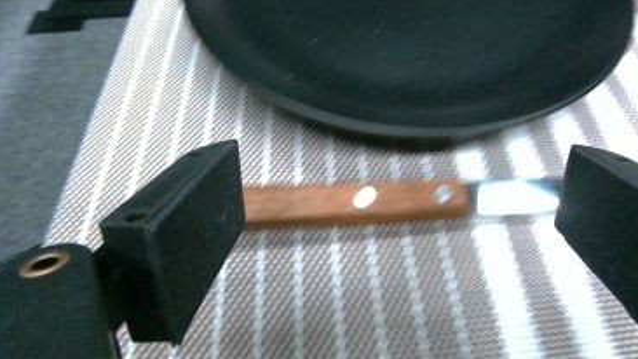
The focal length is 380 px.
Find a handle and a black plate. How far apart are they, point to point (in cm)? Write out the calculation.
Handle: at (346, 204), depth ≈ 13.0 cm
Black plate: at (403, 39), depth ≈ 18.1 cm
Gap across the image ≈ 7.6 cm
Depth gap = 18.1 - 13.0 = 5.1 cm
Total distance = √(gap across the image² + depth gap²) = √(7.6² + 5.1²) = 9.2 cm
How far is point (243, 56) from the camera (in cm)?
15.7
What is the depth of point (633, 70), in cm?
18.1
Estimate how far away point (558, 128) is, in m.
0.162
